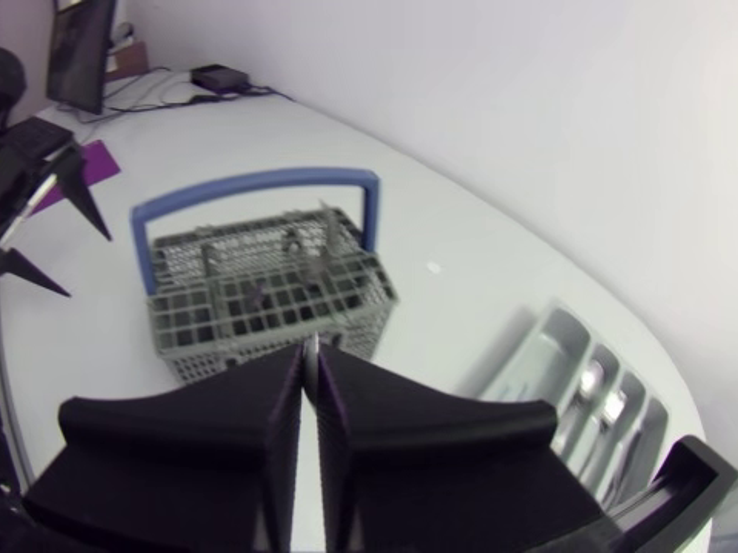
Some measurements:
The spot at pixel x=568, y=496 and the spot at pixel x=494, y=162: which is further from the camera? Reply in plain English.
Seen from the camera, of the spot at pixel x=568, y=496 and the spot at pixel x=494, y=162 the further one is the spot at pixel x=494, y=162.

what depth is the spot at pixel x=529, y=326 at
Use cm. A rough figure will do. Reply in plain English.
The distance between the lens and the spot at pixel x=529, y=326 is 49 centimeters.

Camera distance of the spot at pixel x=131, y=163? Use cm. A rough figure will do. Reply in plain English.
From the lens, the spot at pixel x=131, y=163 is about 61 centimeters away.

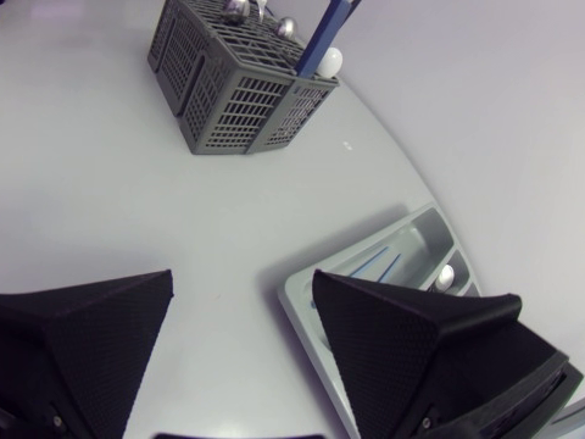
The spot at pixel x=272, y=305 and the spot at pixel x=338, y=103: which is further from the camera? Reply in plain English.
Seen from the camera, of the spot at pixel x=272, y=305 and the spot at pixel x=338, y=103 the further one is the spot at pixel x=338, y=103.

what depth is the spot at pixel x=422, y=198 at
Use cm. A rough figure will do. Reply in plain English.
The distance between the lens and the spot at pixel x=422, y=198 is 58 centimeters.

Camera distance of the spot at pixel x=168, y=395? Use cm. A rough figure will do. Reply in plain English.
From the lens, the spot at pixel x=168, y=395 is about 15 centimeters away.

